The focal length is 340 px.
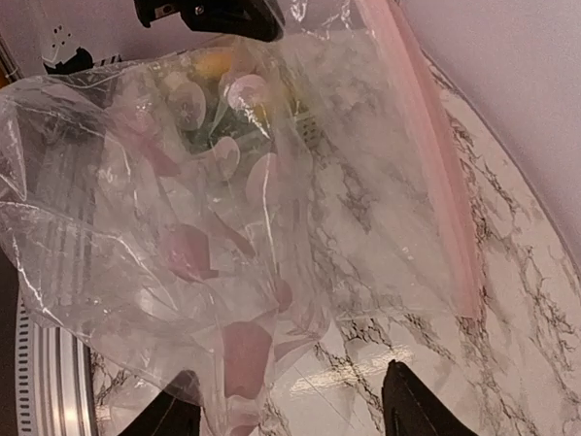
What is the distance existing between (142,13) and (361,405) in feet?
1.339

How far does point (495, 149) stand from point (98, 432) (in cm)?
73.9

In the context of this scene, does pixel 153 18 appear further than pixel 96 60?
No

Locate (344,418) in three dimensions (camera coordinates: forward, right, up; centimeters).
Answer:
(31.4, 5.9, -21.5)

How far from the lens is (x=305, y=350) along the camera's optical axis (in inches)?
14.01

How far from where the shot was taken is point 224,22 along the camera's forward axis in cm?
17.6

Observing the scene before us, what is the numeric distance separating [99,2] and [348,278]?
2.589 ft

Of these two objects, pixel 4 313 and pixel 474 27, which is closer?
pixel 4 313

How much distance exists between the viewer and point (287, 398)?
1.072 ft

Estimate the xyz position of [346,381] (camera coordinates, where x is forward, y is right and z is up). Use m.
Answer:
(0.336, 0.062, -0.179)

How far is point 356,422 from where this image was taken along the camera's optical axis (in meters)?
0.311

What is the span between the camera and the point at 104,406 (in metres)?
0.311

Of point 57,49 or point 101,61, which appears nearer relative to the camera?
point 57,49

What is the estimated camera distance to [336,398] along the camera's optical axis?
0.326 meters

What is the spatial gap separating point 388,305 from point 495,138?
0.401 m

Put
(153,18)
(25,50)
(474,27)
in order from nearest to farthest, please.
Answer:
1. (153,18)
2. (474,27)
3. (25,50)

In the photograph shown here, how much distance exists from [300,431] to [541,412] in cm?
30.9

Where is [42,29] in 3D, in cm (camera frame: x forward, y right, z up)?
(38.6, -40.9, 31.2)

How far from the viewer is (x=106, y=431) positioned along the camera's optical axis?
0.966 ft

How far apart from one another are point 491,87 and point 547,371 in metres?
0.506

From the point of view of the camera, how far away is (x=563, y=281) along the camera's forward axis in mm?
385

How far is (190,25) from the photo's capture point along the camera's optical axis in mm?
191

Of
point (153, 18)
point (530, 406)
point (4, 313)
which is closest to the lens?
point (153, 18)
